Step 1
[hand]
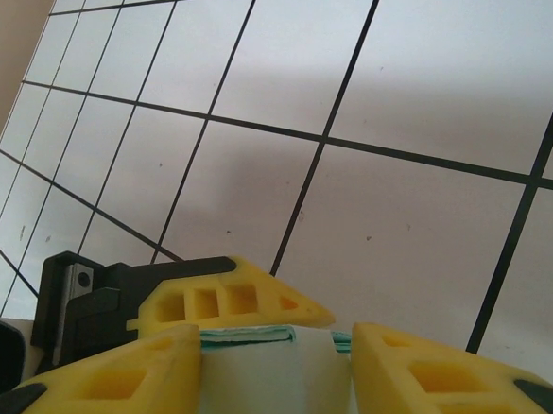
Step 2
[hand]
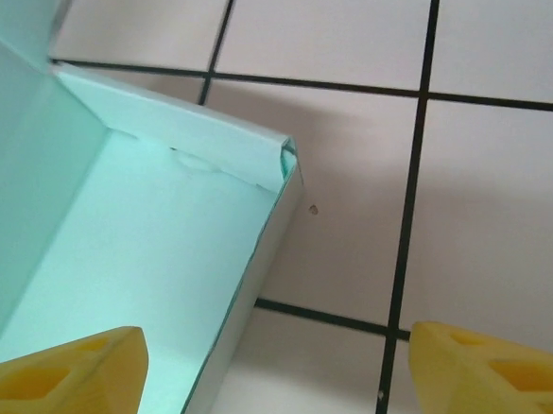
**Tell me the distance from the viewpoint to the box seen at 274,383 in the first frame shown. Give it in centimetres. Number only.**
7.8

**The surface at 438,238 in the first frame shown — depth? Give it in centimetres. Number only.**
16.3

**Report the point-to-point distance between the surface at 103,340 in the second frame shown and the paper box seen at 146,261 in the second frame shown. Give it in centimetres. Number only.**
8.2

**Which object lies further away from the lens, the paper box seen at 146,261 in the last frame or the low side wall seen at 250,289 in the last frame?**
paper box

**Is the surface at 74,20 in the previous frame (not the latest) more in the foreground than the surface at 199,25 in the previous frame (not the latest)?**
nope

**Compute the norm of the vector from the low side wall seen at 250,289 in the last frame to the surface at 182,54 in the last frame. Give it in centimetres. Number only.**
12.6

